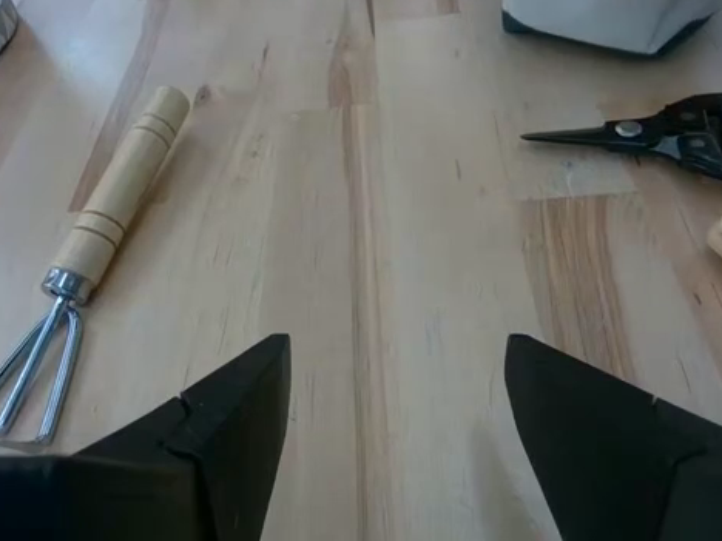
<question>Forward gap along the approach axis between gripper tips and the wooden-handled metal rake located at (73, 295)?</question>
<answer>~0.061 m</answer>
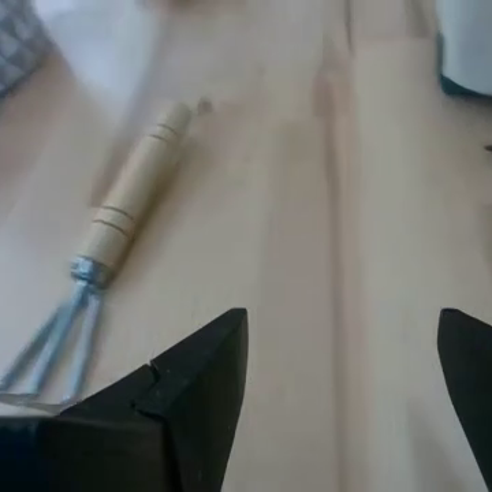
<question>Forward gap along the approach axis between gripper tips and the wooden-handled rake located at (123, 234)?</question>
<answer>~0.081 m</answer>
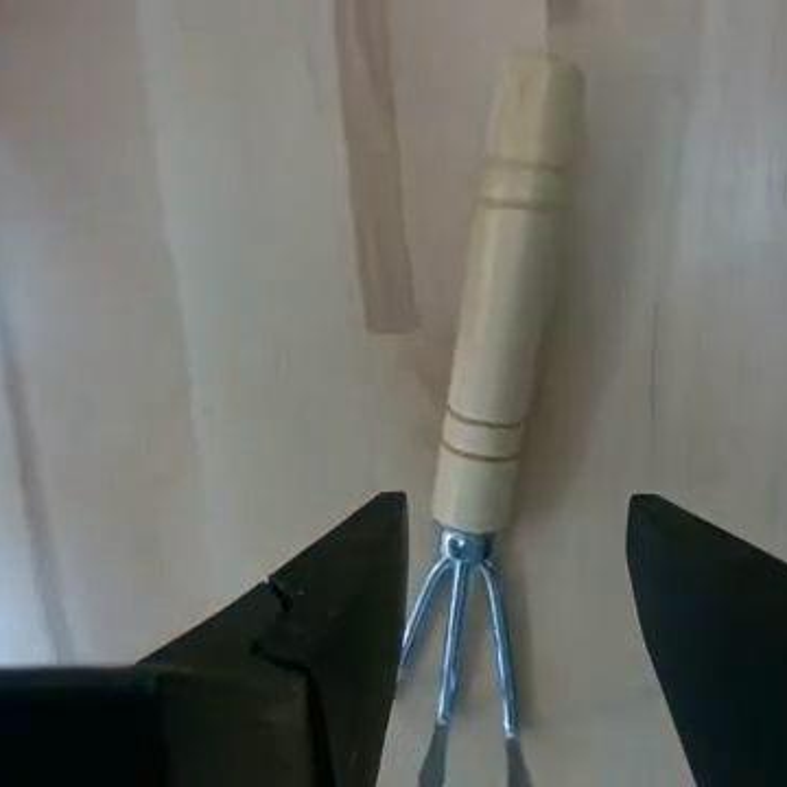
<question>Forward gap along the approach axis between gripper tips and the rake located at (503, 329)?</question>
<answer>~0.035 m</answer>
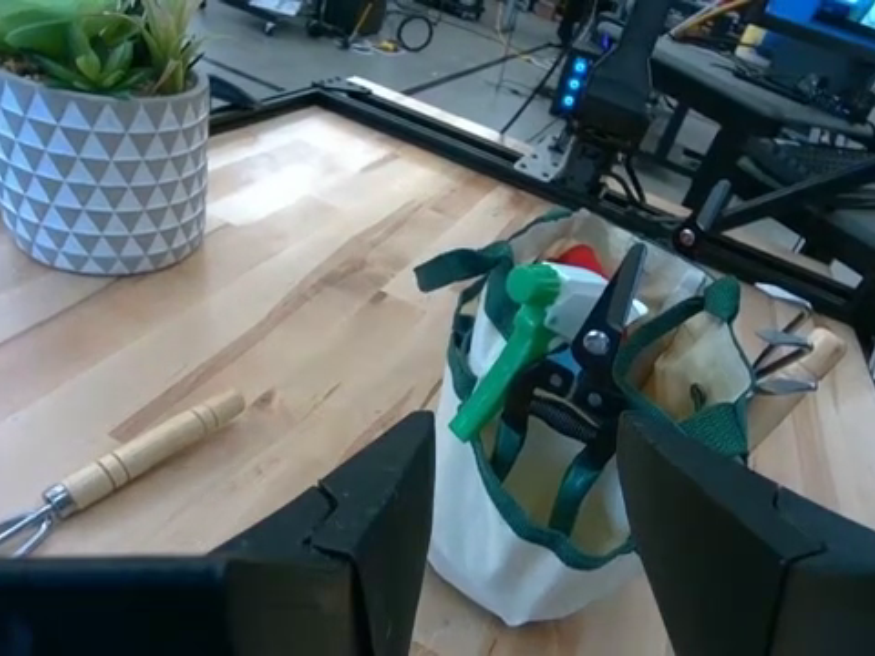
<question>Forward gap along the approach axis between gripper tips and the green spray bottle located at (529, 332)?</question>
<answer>~0.110 m</answer>
